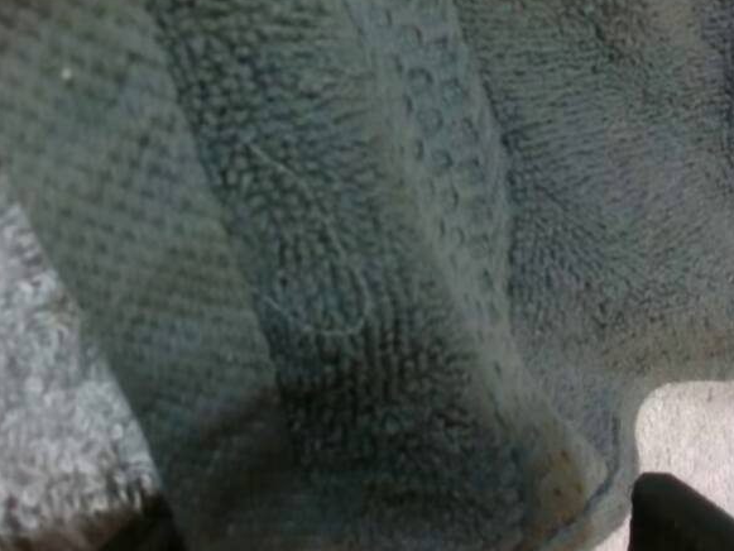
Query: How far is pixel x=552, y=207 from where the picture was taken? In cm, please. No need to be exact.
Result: Somewhere near 13 cm.
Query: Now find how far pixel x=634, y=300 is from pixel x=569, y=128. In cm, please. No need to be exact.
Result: Looks like 3 cm.
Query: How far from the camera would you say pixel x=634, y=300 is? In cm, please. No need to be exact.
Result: Approximately 14 cm.
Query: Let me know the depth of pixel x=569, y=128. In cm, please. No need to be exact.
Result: Around 13 cm.
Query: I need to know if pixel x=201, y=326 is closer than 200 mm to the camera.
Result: Yes
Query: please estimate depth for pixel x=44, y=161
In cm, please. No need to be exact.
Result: The camera is 8 cm from pixel x=44, y=161.
